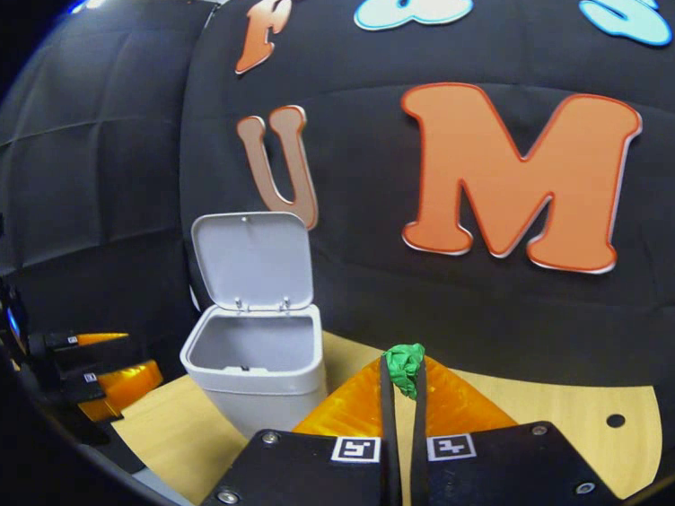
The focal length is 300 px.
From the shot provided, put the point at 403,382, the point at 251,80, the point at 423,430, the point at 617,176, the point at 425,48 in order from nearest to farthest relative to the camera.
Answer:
1. the point at 423,430
2. the point at 403,382
3. the point at 617,176
4. the point at 425,48
5. the point at 251,80

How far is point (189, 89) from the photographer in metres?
0.73

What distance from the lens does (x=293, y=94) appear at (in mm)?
507

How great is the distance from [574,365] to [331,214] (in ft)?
2.10

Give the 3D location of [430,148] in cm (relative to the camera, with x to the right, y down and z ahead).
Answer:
(14.1, -18.7, 40.3)

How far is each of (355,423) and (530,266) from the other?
1.420 feet

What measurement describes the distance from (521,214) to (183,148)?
1001 mm

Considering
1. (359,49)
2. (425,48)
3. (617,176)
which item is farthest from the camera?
(359,49)

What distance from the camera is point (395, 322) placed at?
587 millimetres

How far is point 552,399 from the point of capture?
1.405ft

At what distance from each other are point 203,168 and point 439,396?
0.91m

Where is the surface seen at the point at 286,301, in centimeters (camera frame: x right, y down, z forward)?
(-9.8, 10.5, 52.9)

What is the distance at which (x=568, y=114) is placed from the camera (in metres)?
0.26

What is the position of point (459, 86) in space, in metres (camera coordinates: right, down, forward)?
(0.174, -0.290, 0.336)

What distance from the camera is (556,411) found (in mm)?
393

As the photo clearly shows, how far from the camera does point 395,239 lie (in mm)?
508

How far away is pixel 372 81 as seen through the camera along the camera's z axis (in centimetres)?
40.8

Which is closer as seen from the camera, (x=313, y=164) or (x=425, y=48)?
(x=425, y=48)

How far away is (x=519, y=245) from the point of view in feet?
1.27

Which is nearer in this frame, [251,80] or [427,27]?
[427,27]

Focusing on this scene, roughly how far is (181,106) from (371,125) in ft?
2.66

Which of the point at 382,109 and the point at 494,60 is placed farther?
the point at 382,109

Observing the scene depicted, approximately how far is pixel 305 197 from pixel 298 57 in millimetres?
358
